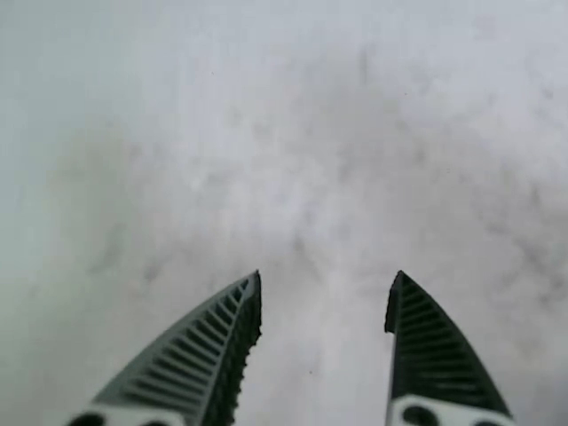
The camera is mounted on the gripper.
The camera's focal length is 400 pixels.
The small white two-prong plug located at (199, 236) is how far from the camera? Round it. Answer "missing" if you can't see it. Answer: missing
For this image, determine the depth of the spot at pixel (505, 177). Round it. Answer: About 0.15 meters from the camera.
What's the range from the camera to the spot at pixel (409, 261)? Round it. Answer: Roughly 0.15 meters.
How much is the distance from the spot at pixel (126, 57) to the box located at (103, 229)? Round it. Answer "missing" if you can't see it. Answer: missing
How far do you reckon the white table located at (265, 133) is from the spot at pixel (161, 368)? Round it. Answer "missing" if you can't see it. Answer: roughly 0.10 meters
